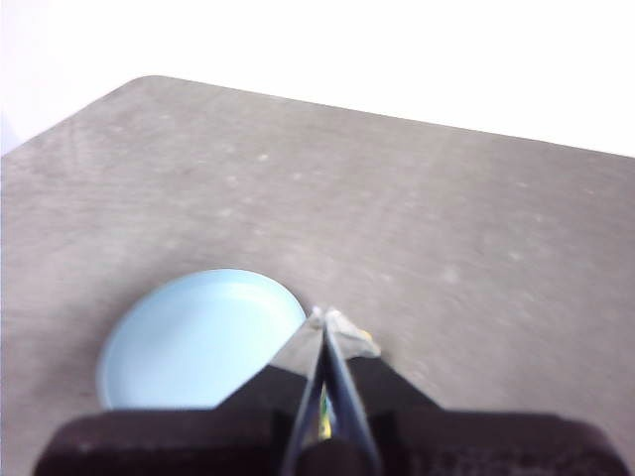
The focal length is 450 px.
Q: What's the distance from my viewpoint to pixel 279,383? Reply in plain English.
A: Approximately 8.8 cm.
Q: How far away from the viewer does pixel 102,187 sit? Reply in plain English.
A: The camera is 69.2 cm from pixel 102,187.
Q: Which of these two is further from the camera: pixel 297,28, pixel 204,370? Reply in plain English.
A: Pixel 297,28 is the farther one.
Q: From where this photo was taken, how far away is pixel 68,221? Reply in plain English.
A: 63.6 cm.
Q: What's the z-distance of the plate @ 199,338 from the camera? Reply in plain English.
A: 47.7 cm or so.
Q: closer one? pixel 351,134 / pixel 282,448
Reply in plain English.
A: Pixel 282,448 is closer.
